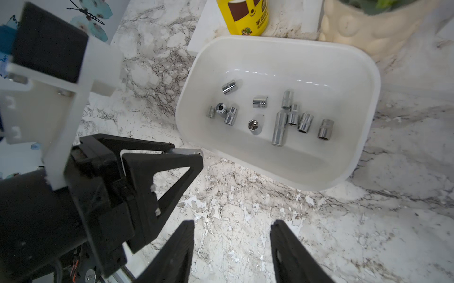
how far do I still have to push forward to be even with the small chrome steel socket seen at 325,130
Use mm. Number only.
138
teleop check: sideways distance from claw to the small chrome steel socket seen at 325,130? Use mm. Number only. Positive means right.
131
